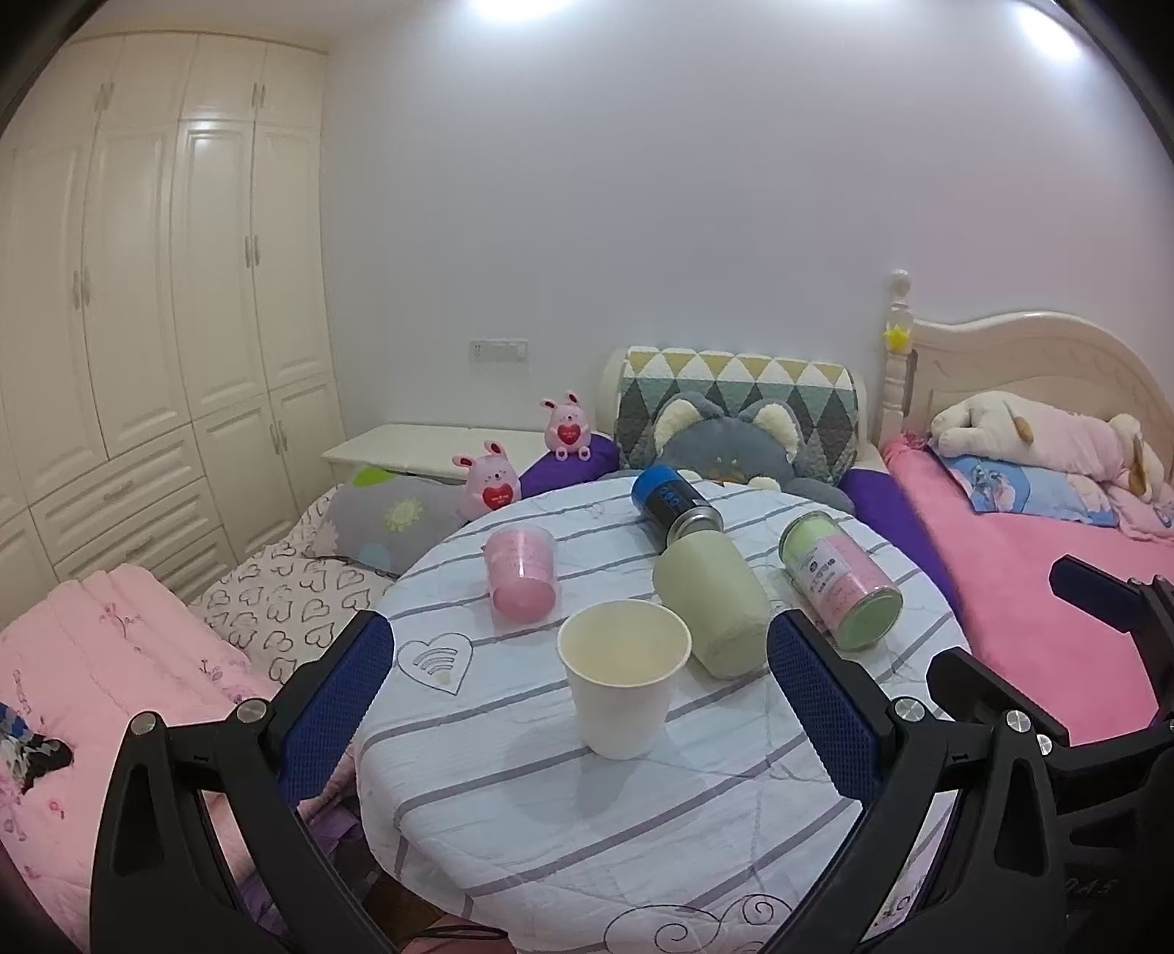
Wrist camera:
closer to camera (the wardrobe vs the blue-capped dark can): the blue-capped dark can
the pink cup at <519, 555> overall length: 3.3 in
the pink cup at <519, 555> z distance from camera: 14.7 in
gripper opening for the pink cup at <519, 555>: 2.2 in
